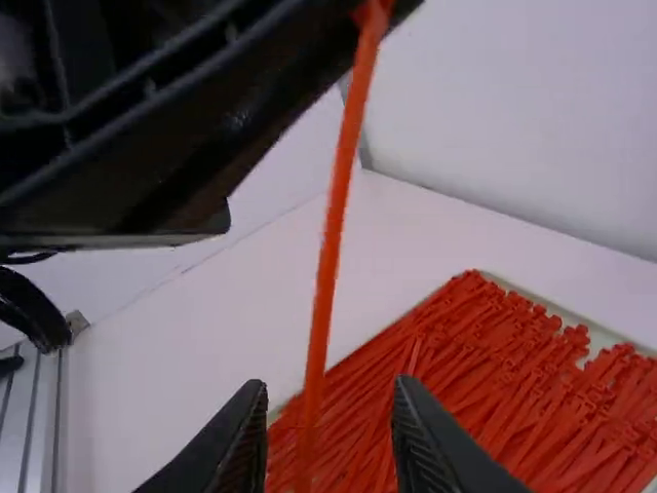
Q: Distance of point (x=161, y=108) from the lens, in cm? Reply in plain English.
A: About 6.1 cm.
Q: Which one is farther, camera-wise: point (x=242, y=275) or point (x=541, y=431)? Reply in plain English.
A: I think point (x=242, y=275).
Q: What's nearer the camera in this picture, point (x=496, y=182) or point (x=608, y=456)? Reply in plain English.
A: Point (x=608, y=456), it seems.
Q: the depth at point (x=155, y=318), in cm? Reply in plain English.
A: It's roughly 65.4 cm from the lens.
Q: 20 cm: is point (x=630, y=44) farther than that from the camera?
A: yes
